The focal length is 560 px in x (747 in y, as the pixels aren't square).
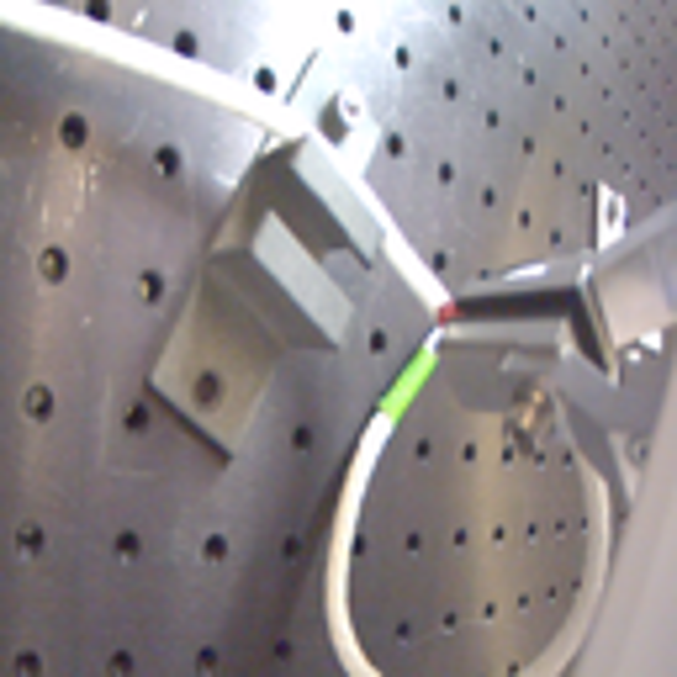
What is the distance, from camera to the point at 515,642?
0.223 meters

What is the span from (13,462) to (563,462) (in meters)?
0.221

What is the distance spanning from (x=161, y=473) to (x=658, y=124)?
0.338 m

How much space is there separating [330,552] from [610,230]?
0.646ft

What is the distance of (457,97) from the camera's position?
0.634ft

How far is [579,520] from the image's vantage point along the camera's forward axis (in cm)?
25.2

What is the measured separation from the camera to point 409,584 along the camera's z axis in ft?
0.599

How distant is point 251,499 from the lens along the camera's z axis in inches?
5.77

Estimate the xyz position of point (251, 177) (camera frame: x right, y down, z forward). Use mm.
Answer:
(-23, -31, 137)

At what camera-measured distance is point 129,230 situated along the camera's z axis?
125mm

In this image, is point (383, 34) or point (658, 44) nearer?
point (383, 34)

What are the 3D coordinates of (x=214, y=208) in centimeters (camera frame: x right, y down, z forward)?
(-3.3, -2.6, 13.8)

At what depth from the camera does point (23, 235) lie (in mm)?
110

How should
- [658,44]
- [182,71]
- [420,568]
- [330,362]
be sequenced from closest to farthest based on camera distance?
[182,71] → [330,362] → [420,568] → [658,44]

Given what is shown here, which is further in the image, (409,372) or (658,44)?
(658,44)

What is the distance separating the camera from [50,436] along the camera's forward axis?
114 millimetres

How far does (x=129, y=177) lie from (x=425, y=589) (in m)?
0.139

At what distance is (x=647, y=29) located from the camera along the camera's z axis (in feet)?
1.022

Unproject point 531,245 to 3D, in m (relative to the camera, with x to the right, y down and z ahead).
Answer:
(0.078, -0.030, 0.221)

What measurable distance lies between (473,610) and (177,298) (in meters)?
0.145

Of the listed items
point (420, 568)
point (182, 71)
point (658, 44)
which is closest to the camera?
point (182, 71)

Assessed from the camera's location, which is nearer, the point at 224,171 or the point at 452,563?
the point at 224,171

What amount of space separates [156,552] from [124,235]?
0.194 ft
